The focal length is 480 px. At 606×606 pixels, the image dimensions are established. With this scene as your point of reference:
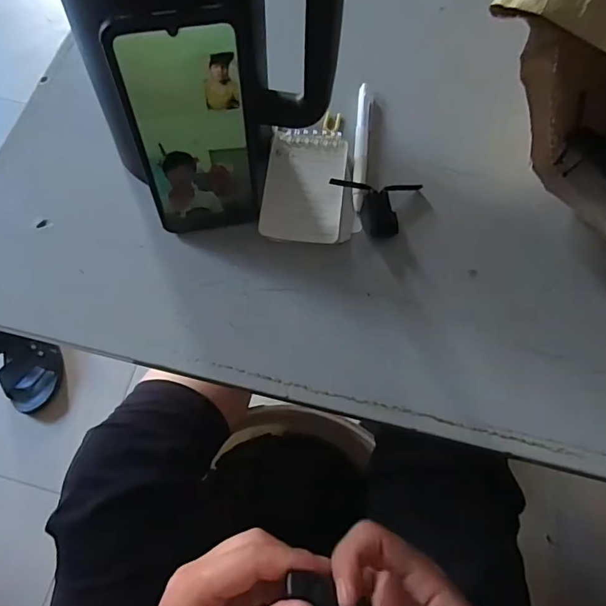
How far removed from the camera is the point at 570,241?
0.405m

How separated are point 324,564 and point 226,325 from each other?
18.2cm

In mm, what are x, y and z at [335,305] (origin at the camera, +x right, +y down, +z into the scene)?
(25, 1, 380)

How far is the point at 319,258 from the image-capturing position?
0.394 m

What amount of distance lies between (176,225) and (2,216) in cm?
15.0

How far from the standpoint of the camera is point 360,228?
1.328 ft

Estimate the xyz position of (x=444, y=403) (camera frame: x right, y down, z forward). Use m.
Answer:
(0.103, 0.074, 0.358)

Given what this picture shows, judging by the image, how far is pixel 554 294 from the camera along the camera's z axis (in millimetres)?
394

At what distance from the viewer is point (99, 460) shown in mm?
405

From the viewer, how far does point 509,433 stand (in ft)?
1.157

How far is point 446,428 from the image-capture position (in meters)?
0.350

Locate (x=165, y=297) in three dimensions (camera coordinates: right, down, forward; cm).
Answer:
(-11.0, -0.5, 37.4)

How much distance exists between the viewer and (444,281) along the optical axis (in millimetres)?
391

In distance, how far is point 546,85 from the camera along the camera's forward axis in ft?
1.293

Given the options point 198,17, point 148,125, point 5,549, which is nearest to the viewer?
point 198,17

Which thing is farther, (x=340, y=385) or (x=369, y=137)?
(x=369, y=137)

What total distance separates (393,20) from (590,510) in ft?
2.742

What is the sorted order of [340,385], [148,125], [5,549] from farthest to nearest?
[5,549], [340,385], [148,125]

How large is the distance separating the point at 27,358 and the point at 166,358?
653 millimetres

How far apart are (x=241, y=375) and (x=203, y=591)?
0.148 m

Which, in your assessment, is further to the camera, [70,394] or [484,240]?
[70,394]

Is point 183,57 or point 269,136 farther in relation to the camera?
point 269,136

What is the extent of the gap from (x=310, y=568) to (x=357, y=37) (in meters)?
0.553
